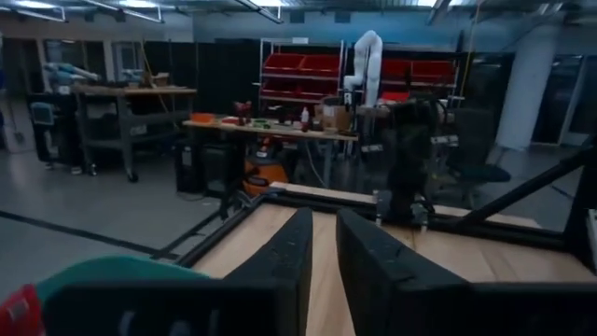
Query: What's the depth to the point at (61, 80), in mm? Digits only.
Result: 3879
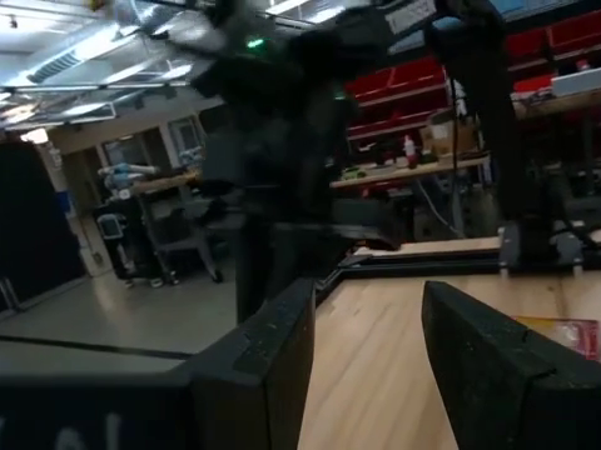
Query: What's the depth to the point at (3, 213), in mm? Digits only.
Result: 4698
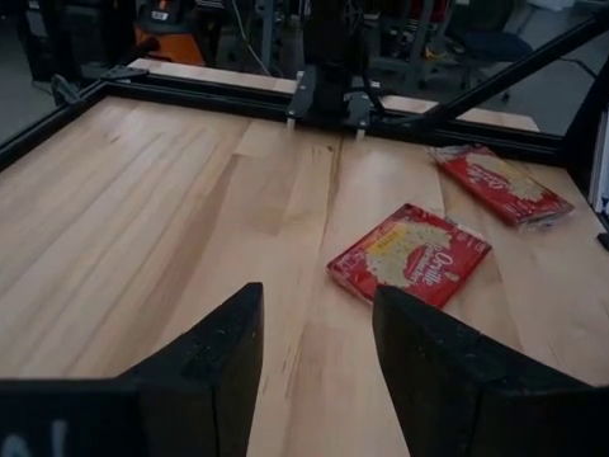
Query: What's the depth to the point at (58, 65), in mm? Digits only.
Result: 2964
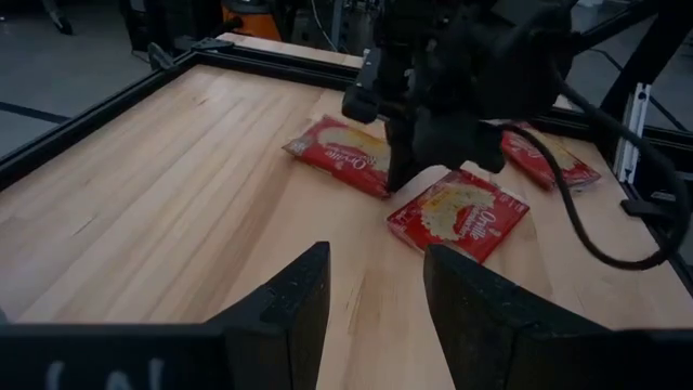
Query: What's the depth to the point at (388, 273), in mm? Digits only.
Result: 349
